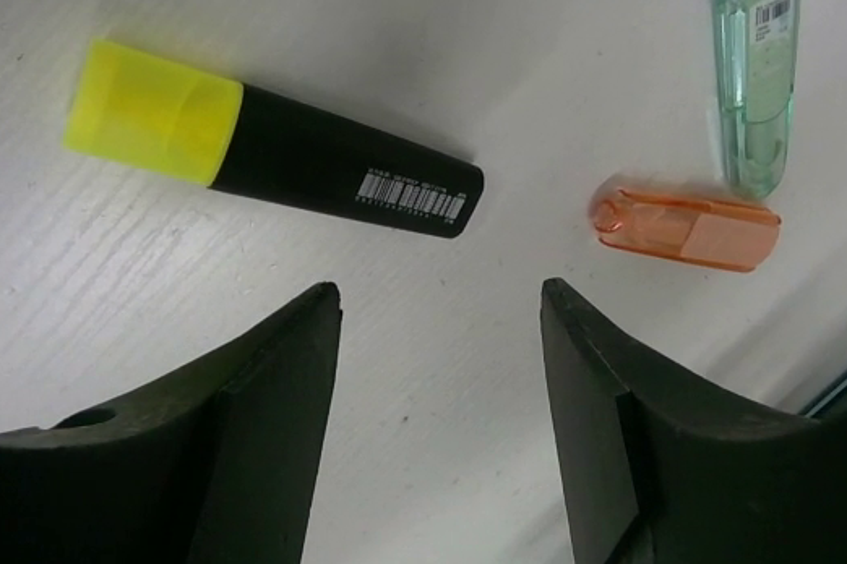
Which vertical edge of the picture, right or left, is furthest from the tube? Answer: Left
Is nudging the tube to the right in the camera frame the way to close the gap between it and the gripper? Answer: No
